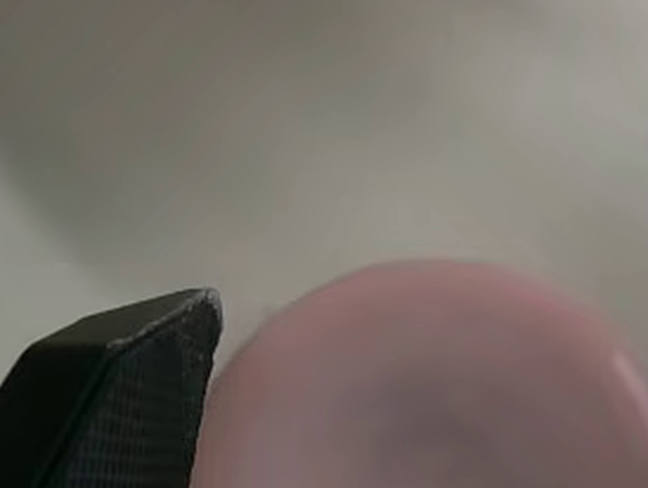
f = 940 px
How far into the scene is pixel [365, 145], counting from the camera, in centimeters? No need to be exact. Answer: Its depth is about 12cm.
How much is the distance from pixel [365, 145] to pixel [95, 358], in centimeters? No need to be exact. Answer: Close to 6cm.
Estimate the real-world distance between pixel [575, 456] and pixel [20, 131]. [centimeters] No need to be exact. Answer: About 9cm, straight-line.
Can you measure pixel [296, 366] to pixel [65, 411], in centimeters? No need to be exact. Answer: Estimated: 3cm.
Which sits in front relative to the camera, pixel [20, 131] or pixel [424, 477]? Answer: That would be pixel [424, 477].
